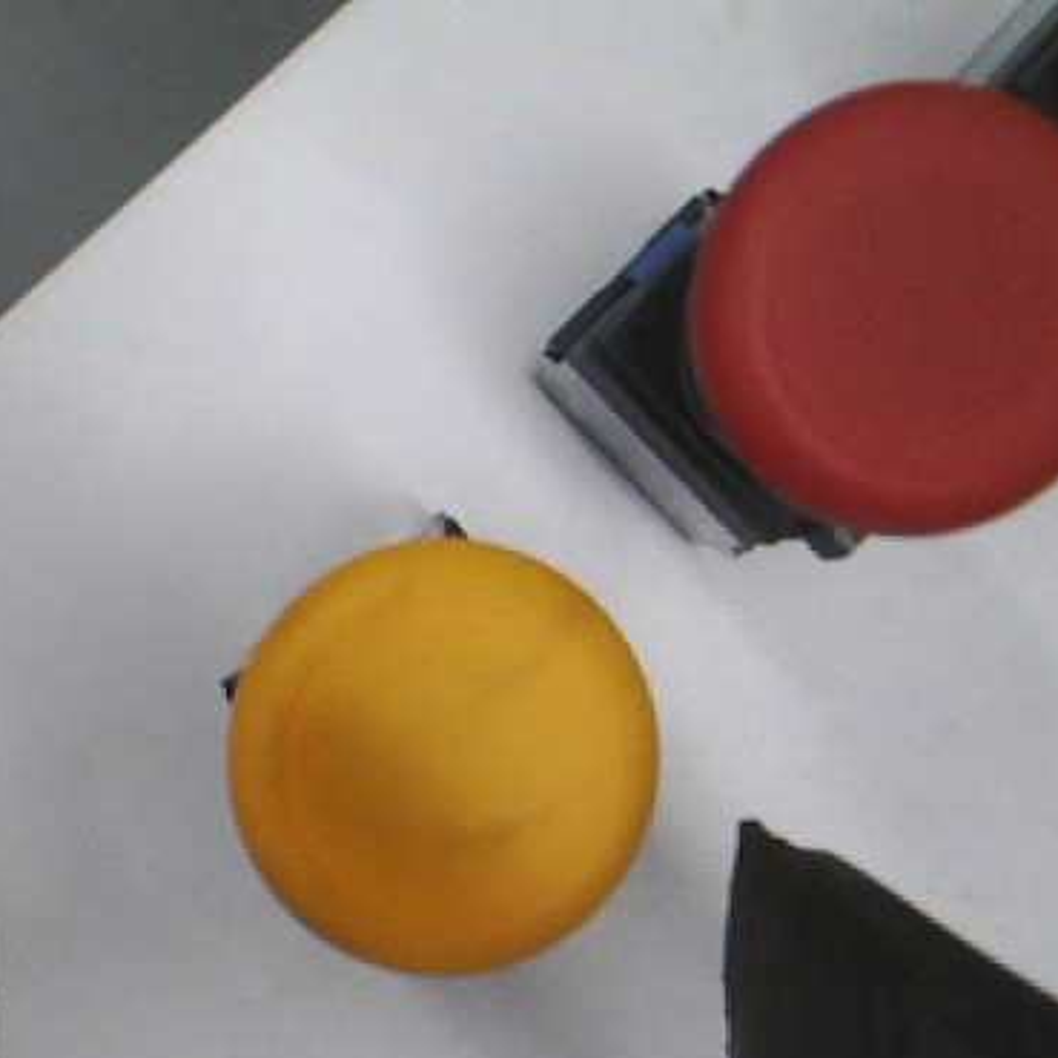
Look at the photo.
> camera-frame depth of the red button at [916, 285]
12.1 centimeters.
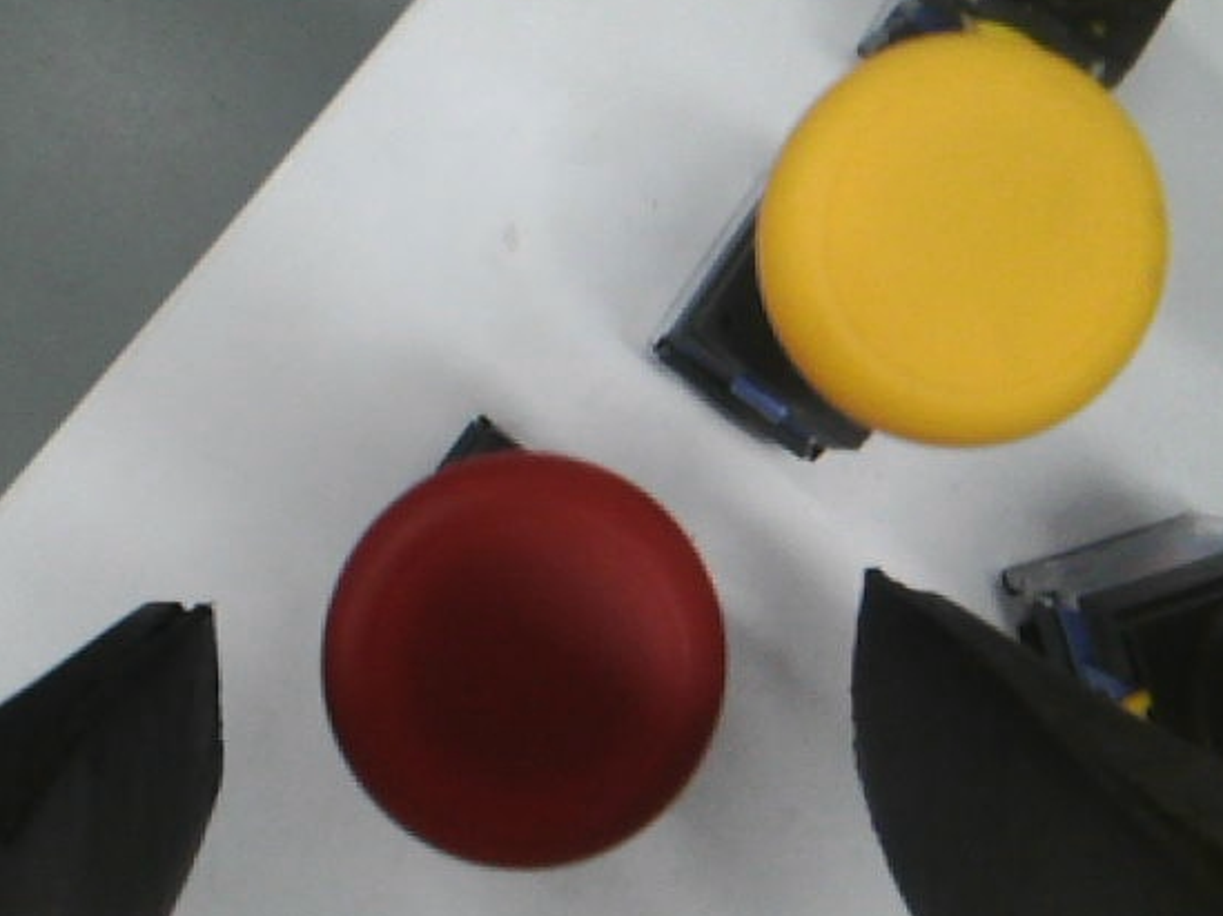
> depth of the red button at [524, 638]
10.2 centimeters.
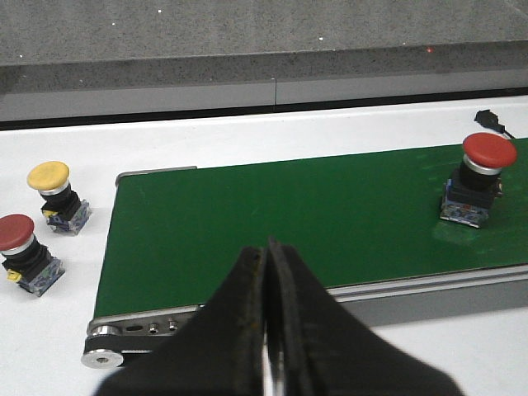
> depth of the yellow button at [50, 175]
39.2 centimeters.
